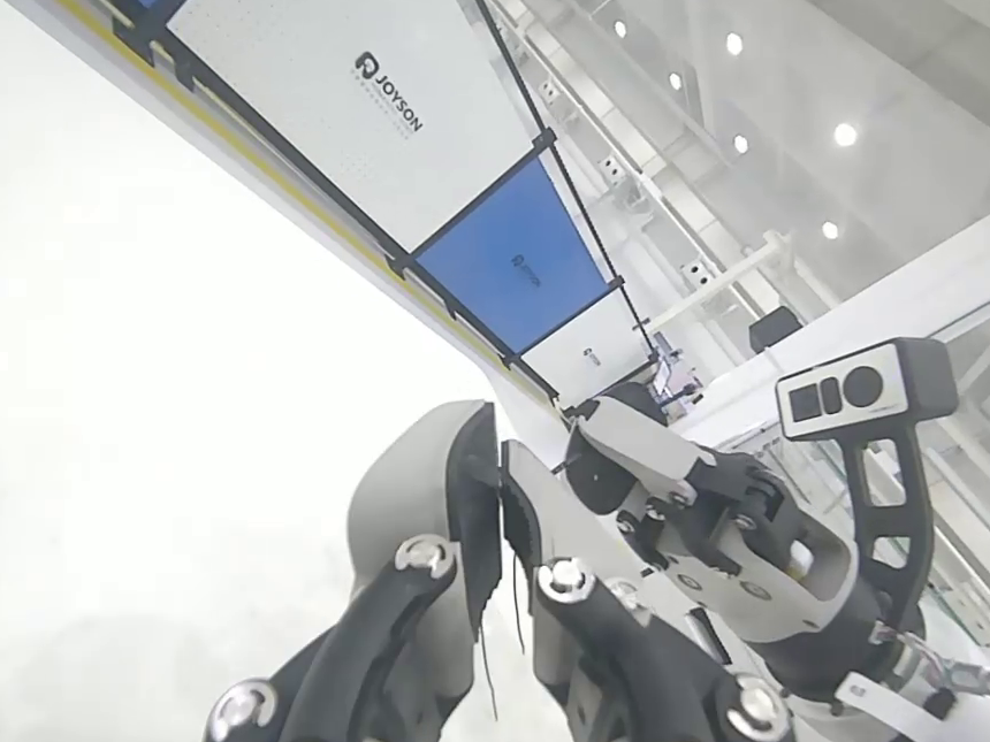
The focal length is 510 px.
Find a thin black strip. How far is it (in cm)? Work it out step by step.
Pixel: (543, 139)
Endpoints: (418, 256), (553, 132)
Span in pixels = √((553 - 418)² + (256 - 132)²) = 183 px
Actual span ≈ 70.3 cm
Depth = focal length × actual span / span in pixels = 510 × 70.3 / 183 = 195.9 cm
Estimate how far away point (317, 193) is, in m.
1.943
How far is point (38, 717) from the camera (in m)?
0.142
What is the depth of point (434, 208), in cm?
201.0
